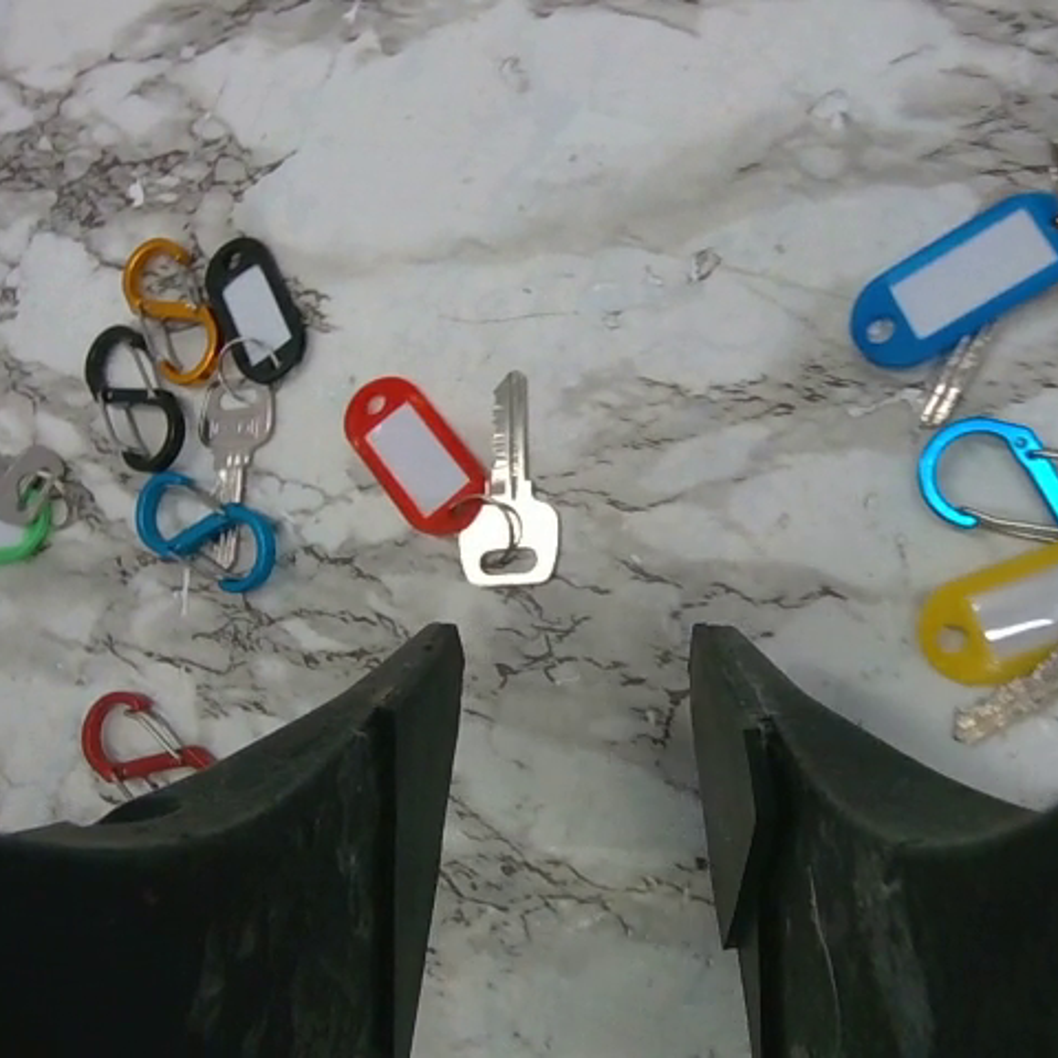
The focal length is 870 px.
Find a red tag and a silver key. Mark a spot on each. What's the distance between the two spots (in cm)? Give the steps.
Red tag: pixel (402, 439), depth ≈ 21.7 cm
Silver key: pixel (514, 534), depth ≈ 20.7 cm
Offset across the image ≈ 3.8 cm
Depth offset = 21.7 − 20.7 = 1.0 cm
Straight-line distance = √(offset across the image² + depth offset²) = √(3.8² + 1.0²) = 3.9 cm
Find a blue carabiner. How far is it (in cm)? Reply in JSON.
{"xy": [230, 516], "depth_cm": 22.6}
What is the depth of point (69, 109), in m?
0.281
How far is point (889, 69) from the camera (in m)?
0.196
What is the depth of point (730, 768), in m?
0.105
